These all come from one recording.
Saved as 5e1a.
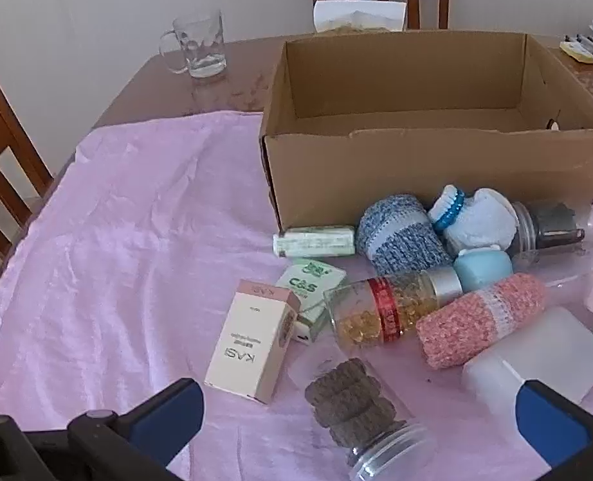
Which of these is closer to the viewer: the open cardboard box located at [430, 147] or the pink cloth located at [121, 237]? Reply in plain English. Of the pink cloth located at [121, 237] and the open cardboard box located at [430, 147], the one nearer the lens is the open cardboard box.
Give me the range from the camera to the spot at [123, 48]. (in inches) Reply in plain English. In this image, the depth of the spot at [123, 48] is roughly 53.7 inches.
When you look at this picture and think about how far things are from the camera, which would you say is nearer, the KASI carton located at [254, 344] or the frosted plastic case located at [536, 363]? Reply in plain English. Comparing how far the KASI carton located at [254, 344] and the frosted plastic case located at [536, 363] are from the camera, the nearer is the frosted plastic case.
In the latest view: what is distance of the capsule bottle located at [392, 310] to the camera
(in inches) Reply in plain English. From the lens, the capsule bottle located at [392, 310] is about 12.1 inches away.
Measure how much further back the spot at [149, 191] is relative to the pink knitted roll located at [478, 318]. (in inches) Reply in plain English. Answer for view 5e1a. From the viewpoint, the spot at [149, 191] is farther than the pink knitted roll located at [478, 318] by approximately 9.4 inches.
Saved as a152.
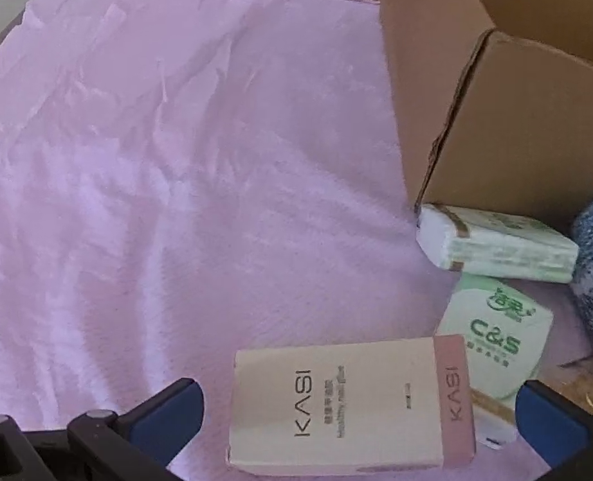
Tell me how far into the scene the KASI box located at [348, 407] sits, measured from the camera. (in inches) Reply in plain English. Along the camera's viewing axis, the KASI box located at [348, 407] is 4.9 inches out.
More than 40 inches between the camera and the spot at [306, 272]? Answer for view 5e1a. no
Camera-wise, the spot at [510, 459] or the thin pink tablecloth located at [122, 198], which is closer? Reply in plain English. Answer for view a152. Checking the spot at [510, 459] against the thin pink tablecloth located at [122, 198], the one with less depth is the spot at [510, 459].
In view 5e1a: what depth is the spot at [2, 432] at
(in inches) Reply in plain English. From where the picture was taken, the spot at [2, 432] is about 3.1 inches away.
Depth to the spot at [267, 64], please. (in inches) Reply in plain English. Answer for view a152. The camera sees the spot at [267, 64] at a depth of 11.6 inches.
